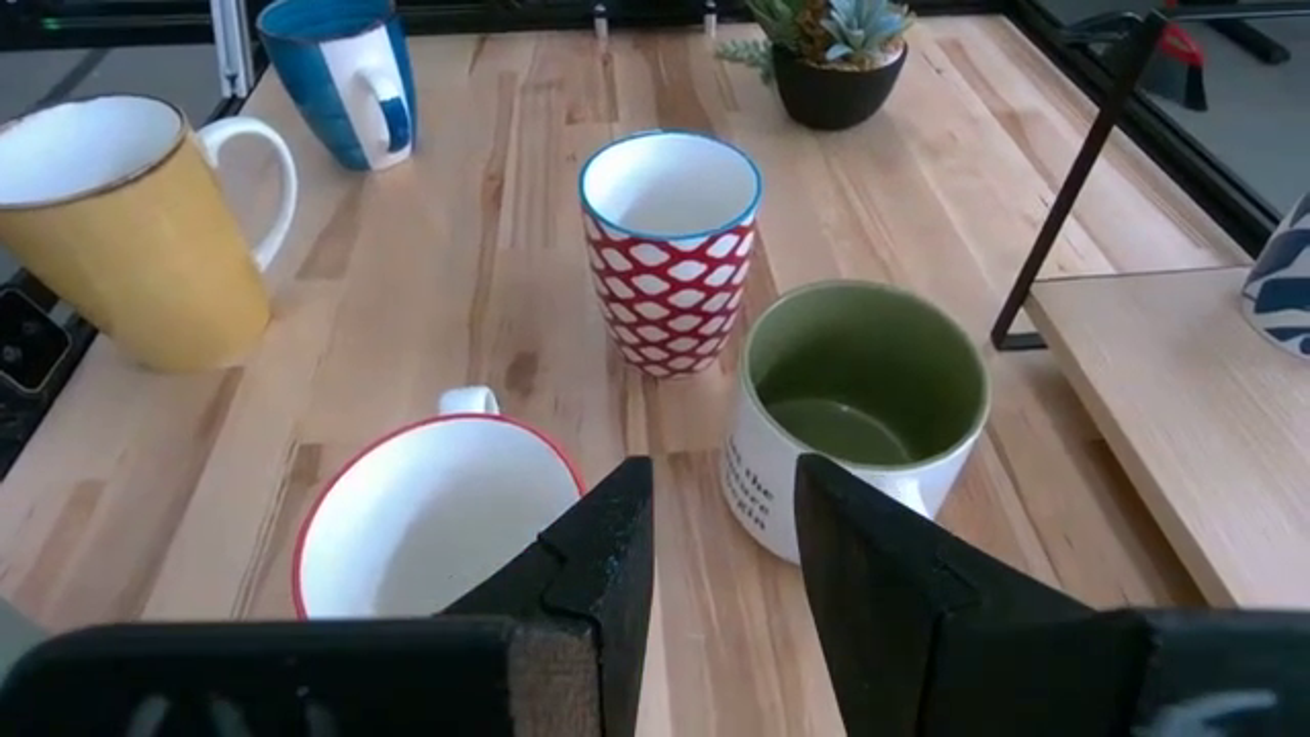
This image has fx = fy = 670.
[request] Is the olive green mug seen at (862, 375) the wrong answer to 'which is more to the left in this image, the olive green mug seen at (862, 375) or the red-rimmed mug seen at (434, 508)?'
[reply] Yes
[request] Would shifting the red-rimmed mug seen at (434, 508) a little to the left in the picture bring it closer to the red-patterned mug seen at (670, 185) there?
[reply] No
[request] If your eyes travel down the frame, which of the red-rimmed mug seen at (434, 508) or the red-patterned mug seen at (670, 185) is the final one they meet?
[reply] The red-rimmed mug
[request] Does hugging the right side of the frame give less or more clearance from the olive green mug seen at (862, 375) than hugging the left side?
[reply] Less
